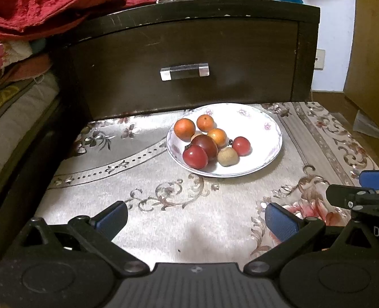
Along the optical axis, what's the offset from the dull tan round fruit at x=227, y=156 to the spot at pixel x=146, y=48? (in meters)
0.054m

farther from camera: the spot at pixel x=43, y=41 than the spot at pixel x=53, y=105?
No

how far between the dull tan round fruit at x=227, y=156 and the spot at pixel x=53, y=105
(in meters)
0.373m

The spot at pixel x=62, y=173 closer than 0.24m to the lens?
No

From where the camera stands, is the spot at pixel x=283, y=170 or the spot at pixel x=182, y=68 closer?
The spot at pixel x=283, y=170

